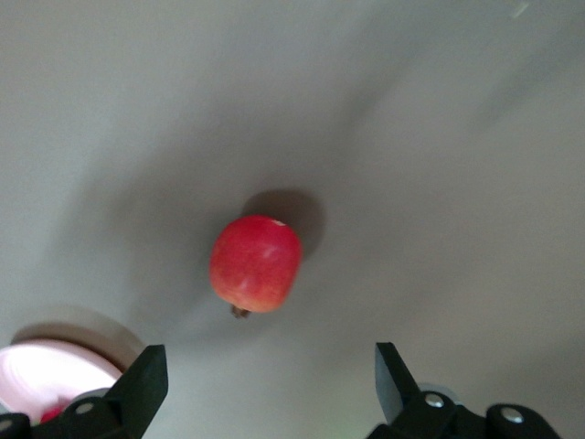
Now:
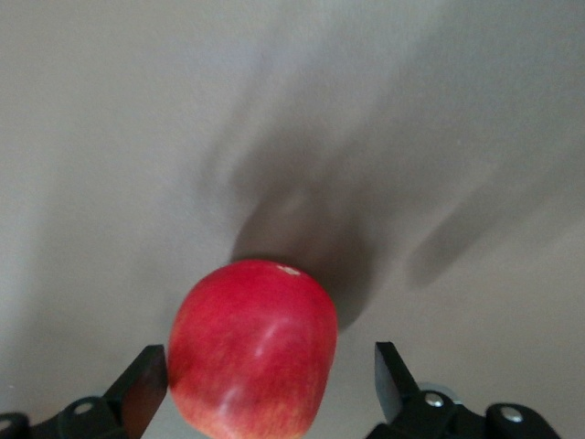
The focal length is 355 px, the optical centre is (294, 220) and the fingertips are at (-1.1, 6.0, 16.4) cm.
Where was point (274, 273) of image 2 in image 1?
[271, 224]
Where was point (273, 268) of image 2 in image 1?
[270, 221]
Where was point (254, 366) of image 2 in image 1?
[259, 267]
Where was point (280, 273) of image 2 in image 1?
[274, 225]
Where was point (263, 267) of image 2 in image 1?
[265, 220]
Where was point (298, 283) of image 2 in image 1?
[283, 230]
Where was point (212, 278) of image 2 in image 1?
[237, 223]
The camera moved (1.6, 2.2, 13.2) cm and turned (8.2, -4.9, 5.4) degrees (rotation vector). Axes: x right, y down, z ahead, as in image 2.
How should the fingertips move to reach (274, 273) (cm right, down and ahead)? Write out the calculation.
Match in image 1: (271, 224)
Lens distortion: small
With the camera's turn undone = (271, 224) rotated by (-8.2, 4.9, -5.4) degrees = (304, 276)
Disparity in x = 304 − 274 = 30 px
Pixels from centre = 304 − 294 = 10 px
Depth = (focal length × move right − pixels from centre × move ahead) ÷ disparity = (355 × 1.6 − 10 × 13.2) ÷ 30 = (568 − 132) ÷ 30 = 436 ÷ 30 = 14.5 cm
Right of the camera = (x − centre x) × depth ÷ focal length = (274 − 294) × 14.5 ÷ 355 = -0.8 cm
Down from the camera = (y − centre y) × depth ÷ focal length = (273 − 220) × 14.5 ÷ 355 = 2.2 cm
Offset = (right, down, depth) − fingertips = (-0.8, 2.2, 14.5) − (-1.1, 6.0, 16.4) = (0.3, -3.8, -1.9) cm
Is that point where the fingertips would close? no
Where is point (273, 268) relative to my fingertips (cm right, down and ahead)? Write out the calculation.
Match in image 1: (270, 221)
Lens distortion: small
With the camera's turn undone = (270, 221) rotated by (-8.2, 4.9, -5.4) degrees = (303, 273)
Disparity in x = 303 − 273 = 30 px
Pixels from centre = 303 − 294 = 9 px
Depth = (focal length × move right − pixels from centre × move ahead) ÷ disparity = (355 × 1.6 − 9 × 13.2) ÷ 30 = (568 − 118.8) ÷ 30 = 449.2 ÷ 30 = 15.0 cm
Right of the camera = (x − centre x) × depth ÷ focal length = (273 − 294) × 15.0 ÷ 355 = -0.9 cm
Down from the camera = (y − centre y) × depth ÷ focal length = (268 − 220) × 15.0 ÷ 355 = 2.0 cm
Offset = (right, down, depth) − fingertips = (-0.9, 2.0, 15.0) − (-1.1, 6.0, 16.4) = (0.2, -4.0, -1.4) cm
Is that point where the fingertips would close? no
